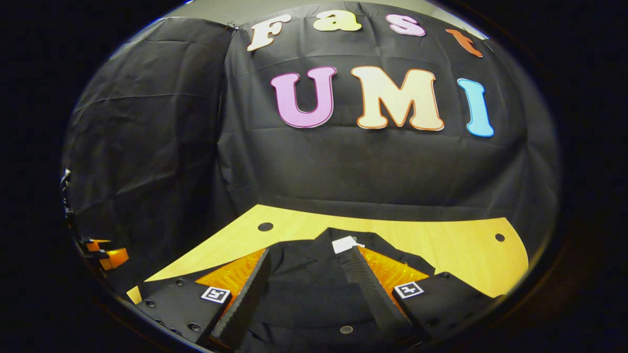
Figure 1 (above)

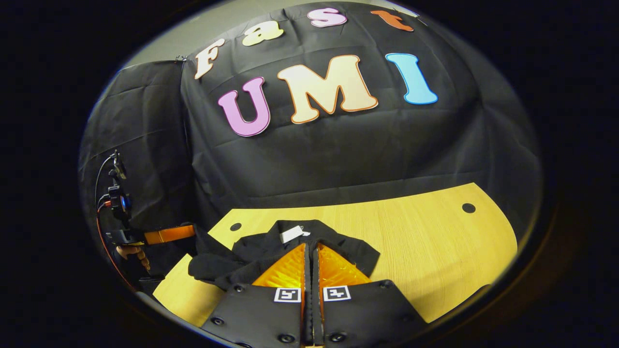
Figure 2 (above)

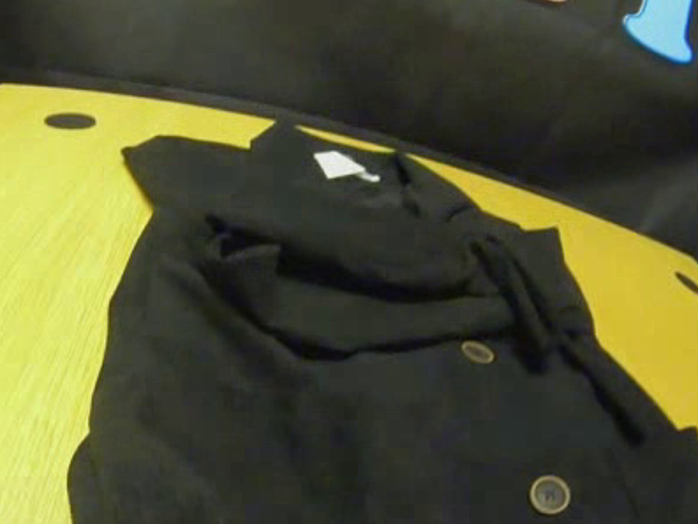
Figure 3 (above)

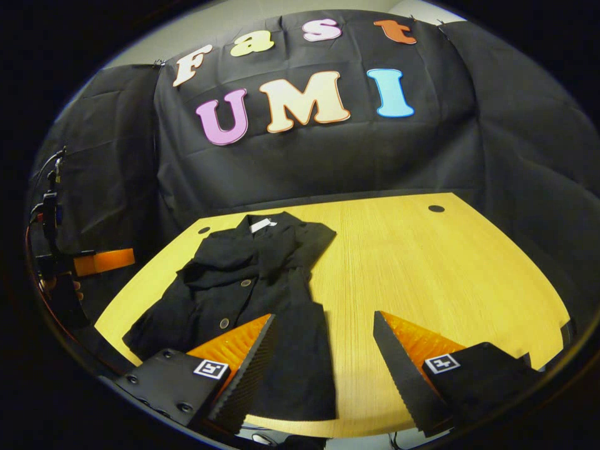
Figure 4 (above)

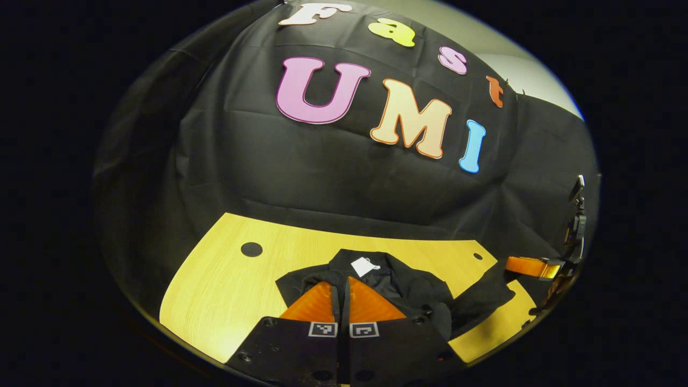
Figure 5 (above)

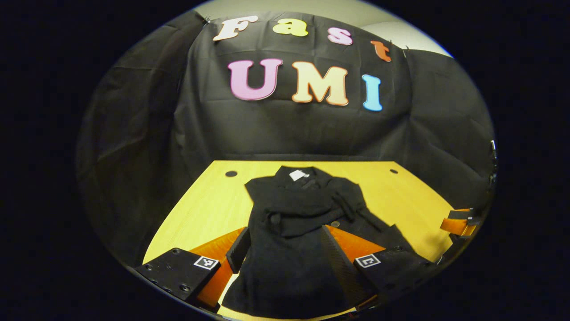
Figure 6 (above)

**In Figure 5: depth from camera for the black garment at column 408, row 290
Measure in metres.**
The camera is 0.285 m from the black garment at column 408, row 290.

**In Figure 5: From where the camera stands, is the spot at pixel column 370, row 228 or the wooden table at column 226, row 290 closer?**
The wooden table at column 226, row 290 is the nearer one.

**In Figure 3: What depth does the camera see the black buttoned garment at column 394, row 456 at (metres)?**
It's roughly 0.228 m from the lens.

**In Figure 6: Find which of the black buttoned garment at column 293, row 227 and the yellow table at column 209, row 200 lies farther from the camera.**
The yellow table is deeper.

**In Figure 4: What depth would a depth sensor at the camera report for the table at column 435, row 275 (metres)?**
Estimated at 0.301 m.

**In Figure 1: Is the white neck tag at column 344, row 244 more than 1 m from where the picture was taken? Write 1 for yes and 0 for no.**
0

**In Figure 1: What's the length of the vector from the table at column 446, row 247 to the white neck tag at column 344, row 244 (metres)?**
Around 0.315 m, point to point.

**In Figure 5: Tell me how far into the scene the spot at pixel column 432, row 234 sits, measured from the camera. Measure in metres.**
0.740 m from the camera.

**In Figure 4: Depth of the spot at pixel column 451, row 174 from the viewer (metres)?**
0.755 m from the camera.

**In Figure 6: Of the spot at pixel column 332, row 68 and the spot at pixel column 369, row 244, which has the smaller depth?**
The spot at pixel column 369, row 244 is closer to the camera.

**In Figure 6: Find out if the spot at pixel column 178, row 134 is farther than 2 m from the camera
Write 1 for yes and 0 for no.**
0

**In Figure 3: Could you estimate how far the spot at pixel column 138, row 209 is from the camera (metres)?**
Close to 0.368 m.

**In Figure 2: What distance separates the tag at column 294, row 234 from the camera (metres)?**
Roughly 0.469 m from the viewpoint.

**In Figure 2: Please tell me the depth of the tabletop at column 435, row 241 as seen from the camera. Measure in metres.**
0.276 m, roughly.

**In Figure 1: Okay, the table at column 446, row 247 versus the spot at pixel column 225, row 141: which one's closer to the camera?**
The table at column 446, row 247 is the nearer one.

